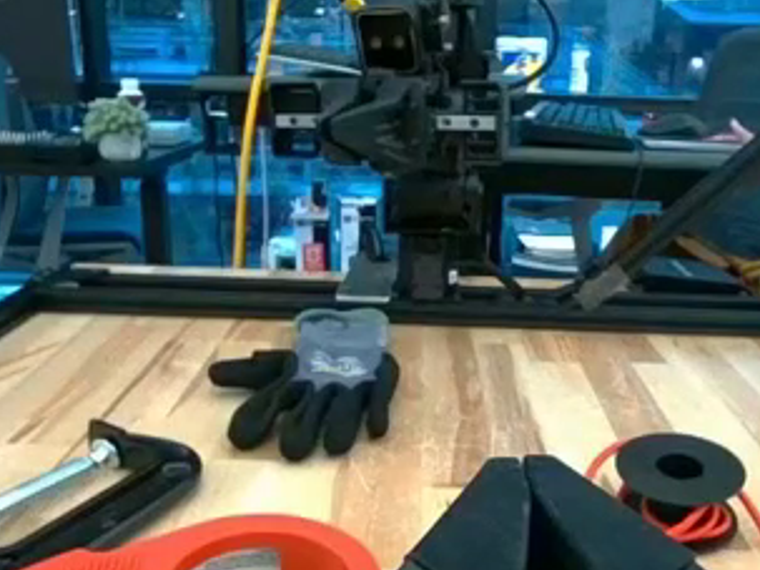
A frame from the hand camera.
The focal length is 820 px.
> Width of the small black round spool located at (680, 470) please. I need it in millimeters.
I'd estimate 62 millimeters.
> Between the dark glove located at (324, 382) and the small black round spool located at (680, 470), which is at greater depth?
the dark glove
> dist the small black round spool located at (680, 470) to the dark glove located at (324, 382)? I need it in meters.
roughly 0.253 meters
